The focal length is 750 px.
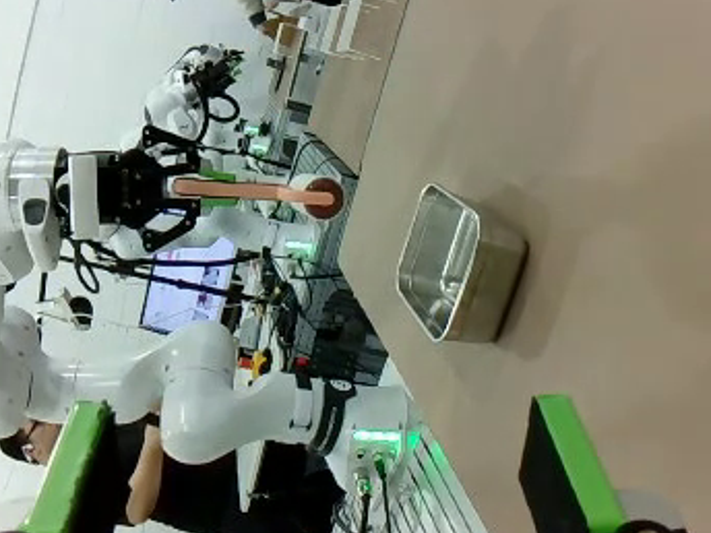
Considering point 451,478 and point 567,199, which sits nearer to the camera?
point 567,199

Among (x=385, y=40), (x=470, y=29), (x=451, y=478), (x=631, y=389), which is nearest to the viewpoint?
(x=631, y=389)

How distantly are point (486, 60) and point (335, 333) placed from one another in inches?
60.68

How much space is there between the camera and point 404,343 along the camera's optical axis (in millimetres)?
926

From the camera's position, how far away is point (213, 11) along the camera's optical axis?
421.4 centimetres

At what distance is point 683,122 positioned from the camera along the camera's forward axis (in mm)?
483

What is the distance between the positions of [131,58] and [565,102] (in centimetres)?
400.1

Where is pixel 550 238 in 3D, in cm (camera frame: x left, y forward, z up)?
(-17.0, 63.5, 2.3)

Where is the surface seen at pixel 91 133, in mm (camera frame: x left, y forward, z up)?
(1599, 4299, 799)

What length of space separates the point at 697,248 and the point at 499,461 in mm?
273

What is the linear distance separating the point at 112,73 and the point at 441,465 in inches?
148.80

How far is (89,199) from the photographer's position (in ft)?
2.15

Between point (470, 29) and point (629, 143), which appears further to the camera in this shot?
point (470, 29)

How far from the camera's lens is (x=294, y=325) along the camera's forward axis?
2.37 meters

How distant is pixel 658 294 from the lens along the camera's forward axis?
1.567ft

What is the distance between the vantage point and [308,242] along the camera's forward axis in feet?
7.43

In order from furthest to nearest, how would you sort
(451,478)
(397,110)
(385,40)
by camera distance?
1. (385,40)
2. (397,110)
3. (451,478)

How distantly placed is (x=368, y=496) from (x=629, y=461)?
81.1 cm

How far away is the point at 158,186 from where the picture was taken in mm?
738

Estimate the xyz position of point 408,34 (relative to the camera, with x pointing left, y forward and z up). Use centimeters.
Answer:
(-9.0, 120.8, 38.8)

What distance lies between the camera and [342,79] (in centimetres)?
226.4

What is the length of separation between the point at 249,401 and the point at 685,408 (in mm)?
806

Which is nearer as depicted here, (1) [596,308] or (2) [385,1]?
(1) [596,308]
